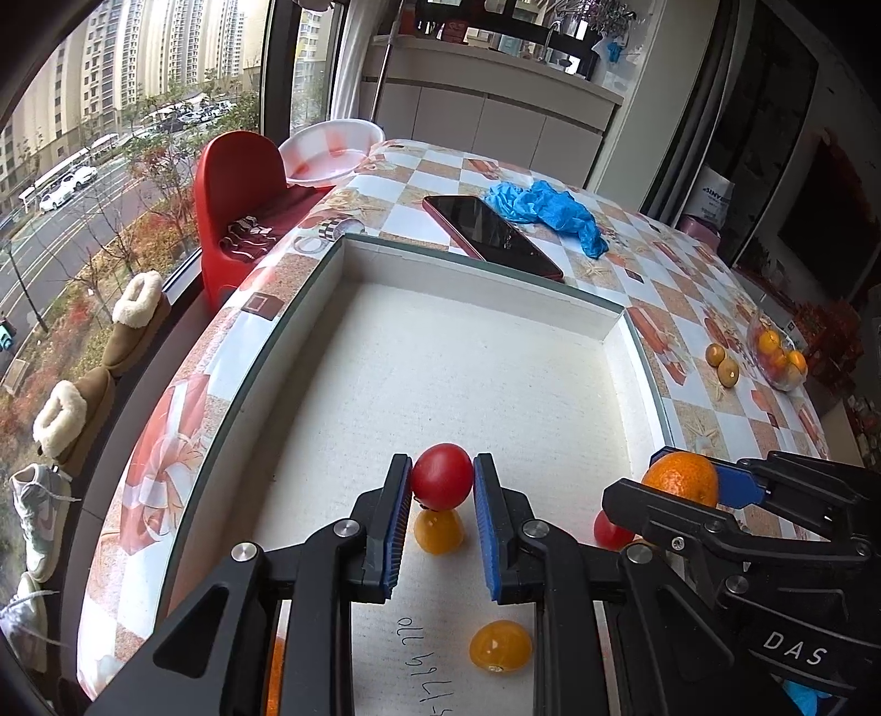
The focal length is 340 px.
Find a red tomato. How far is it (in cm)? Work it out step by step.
Pixel: (441, 478)
Endpoints: (442, 443), (442, 510)
Size in pixels = 510 - 443 = 67 px
True size ≈ 2.3 cm
Depth = focal length × true size / size in pixels = 340 × 2.3 / 67 = 11.7 cm
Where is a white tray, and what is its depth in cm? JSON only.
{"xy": [402, 351], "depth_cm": 19.5}
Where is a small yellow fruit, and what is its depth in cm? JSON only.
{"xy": [729, 371], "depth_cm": 24.7}
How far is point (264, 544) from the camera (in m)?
0.114
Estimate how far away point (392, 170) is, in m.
0.385
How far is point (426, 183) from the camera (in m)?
0.384
